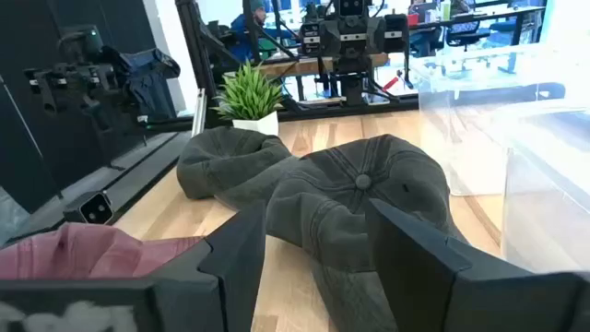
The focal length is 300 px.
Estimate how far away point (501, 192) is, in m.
0.373
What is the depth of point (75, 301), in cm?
3.5
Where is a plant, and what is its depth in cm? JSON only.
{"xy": [251, 96], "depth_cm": 55.8}
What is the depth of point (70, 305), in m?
0.035
